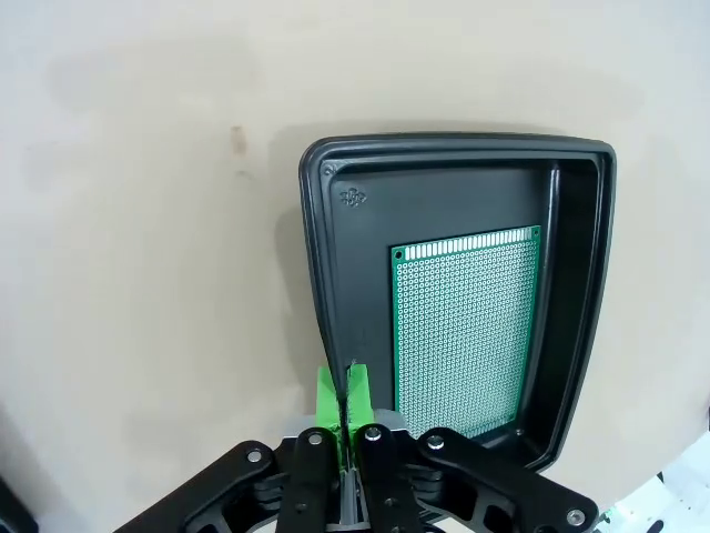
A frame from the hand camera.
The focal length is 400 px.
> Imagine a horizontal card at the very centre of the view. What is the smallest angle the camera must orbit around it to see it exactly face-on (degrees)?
25°
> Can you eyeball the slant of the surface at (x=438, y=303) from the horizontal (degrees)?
1°
